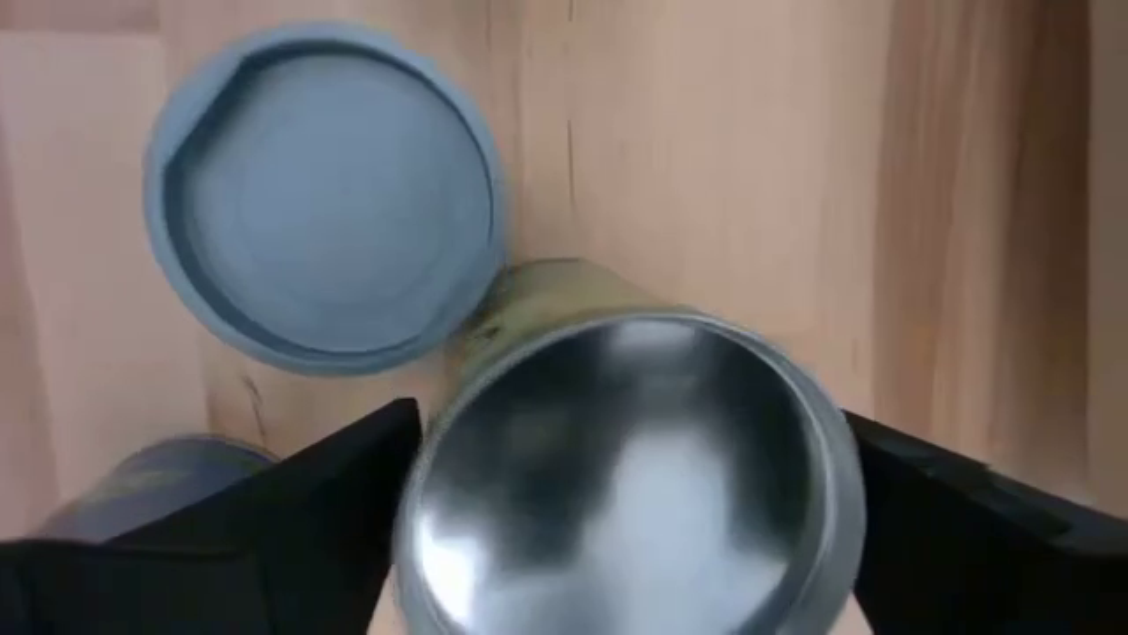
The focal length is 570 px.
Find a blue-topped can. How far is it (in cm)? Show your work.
Pixel: (326, 223)
Endpoints: (145, 198), (503, 198)
Apparent size = 503 - 145 = 358 px
Physical size: about 6.1 cm
Depth = focal length * physical size / apparent size = 570 * 6.1 / 358 = 9.7 cm
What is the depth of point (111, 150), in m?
0.147
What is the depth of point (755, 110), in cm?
16.9
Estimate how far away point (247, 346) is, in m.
0.105
